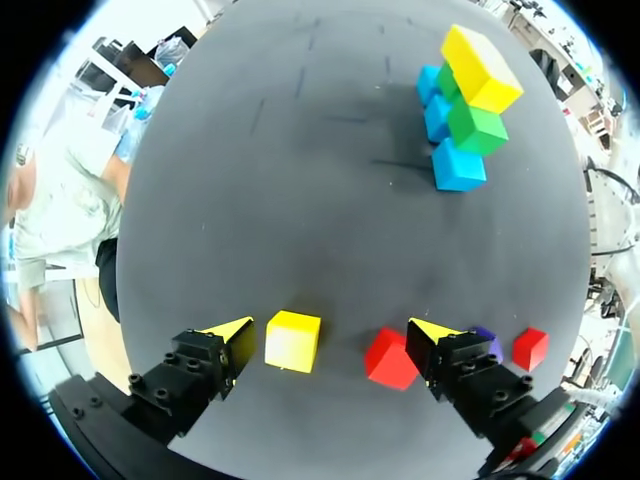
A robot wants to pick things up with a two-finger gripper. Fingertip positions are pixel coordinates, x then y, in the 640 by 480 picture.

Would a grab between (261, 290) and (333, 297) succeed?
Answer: No

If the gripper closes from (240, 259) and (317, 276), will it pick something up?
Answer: No

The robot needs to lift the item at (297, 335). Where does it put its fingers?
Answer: [[260, 328], [333, 342]]

